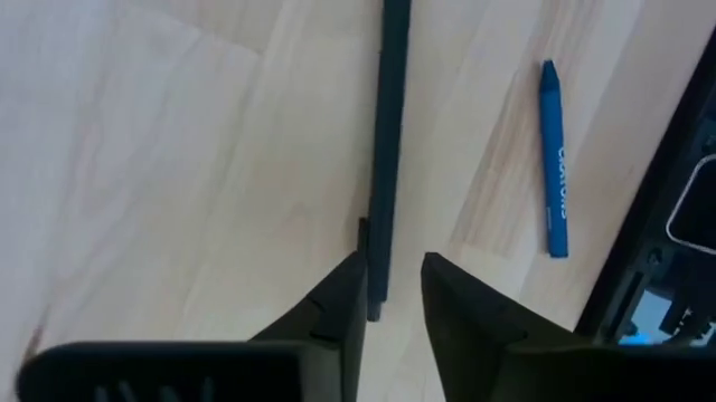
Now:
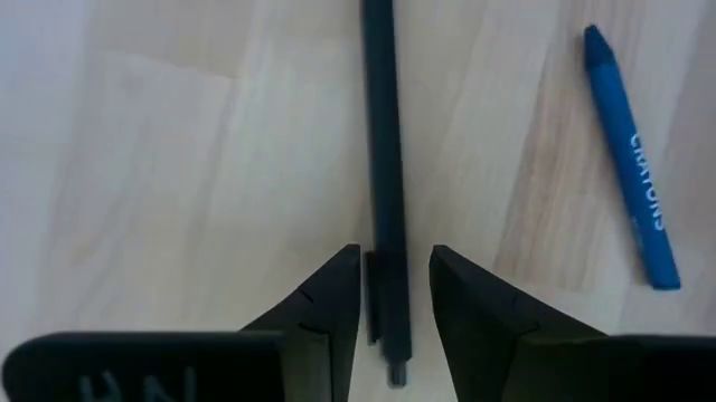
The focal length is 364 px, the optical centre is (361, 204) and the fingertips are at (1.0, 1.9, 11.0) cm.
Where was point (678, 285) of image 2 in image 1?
[566, 255]
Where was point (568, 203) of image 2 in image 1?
[509, 191]
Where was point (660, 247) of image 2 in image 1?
[561, 229]
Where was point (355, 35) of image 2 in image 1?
[372, 32]
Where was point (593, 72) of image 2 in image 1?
[543, 95]
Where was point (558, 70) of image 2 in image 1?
[520, 87]
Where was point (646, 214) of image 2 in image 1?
[557, 206]
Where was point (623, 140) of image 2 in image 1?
[553, 150]
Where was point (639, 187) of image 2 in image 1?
[556, 186]
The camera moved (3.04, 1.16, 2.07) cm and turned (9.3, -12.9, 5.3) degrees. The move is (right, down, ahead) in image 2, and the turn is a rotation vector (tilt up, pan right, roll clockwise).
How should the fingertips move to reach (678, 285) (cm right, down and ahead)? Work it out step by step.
Same point in image 1: (566, 255)
Lens distortion: small
With the camera's turn undone = (566, 255) rotated by (-9.3, 12.9, -5.3) degrees = (711, 305)
Parallax in x = 711 - 678 = 33 px
Pixels from centre = 711 - 361 = 350 px
Depth = (focal length * move right - pixels from centre * move ahead) / parallax = (364 * 3.04 - 350 * 2.07) / 33 = (1106.56 - 724.5) / 33 = 382.06 / 33 = 11.6 cm
Right of the camera ~ 10.3 cm
Down from the camera ~ 2.6 cm
From the fingertips = (right, down, depth) - fingertips = (10.3, 2.6, 11.6) - (1.0, 1.9, 11.0) = (9.3, 0.7, 0.6) cm
Would the fingertips close on that exact spot? no
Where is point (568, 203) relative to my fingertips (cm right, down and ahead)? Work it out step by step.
Same point in image 1: (509, 191)
Lens distortion: small
With the camera's turn undone = (509, 191) rotated by (-9.3, 12.9, -5.3) degrees = (618, 233)
Parallax in x = 618 - 568 = 50 px
Pixels from centre = 618 - 361 = 257 px
Depth = (focal length * move right - pixels from centre * move ahead) / parallax = (364 * 3.04 - 257 * 2.07) / 50 = (1106.56 - 531.99) / 50 = 574.57 / 50 = 11.5 cm
Right of the camera = (x - centre x) * depth / focal length = (568 - 361) * 11.5 / 364 = 6.5 cm
Down from the camera = (y - centre y) * depth / focal length = (203 - 204) * 11.5 / 364 = 0.0 cm
From the fingertips = (right, down, depth) - fingertips = (6.5, 0.0, 11.5) - (1.0, 1.9, 11.0) = (5.5, -1.9, 0.5) cm
Would the fingertips close on that exact spot? no
